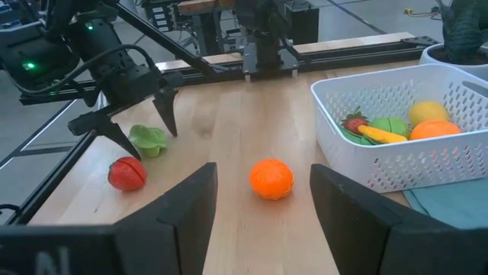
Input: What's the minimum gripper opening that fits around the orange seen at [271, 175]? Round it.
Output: roughly 2 inches
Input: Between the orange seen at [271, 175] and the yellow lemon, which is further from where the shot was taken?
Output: the yellow lemon
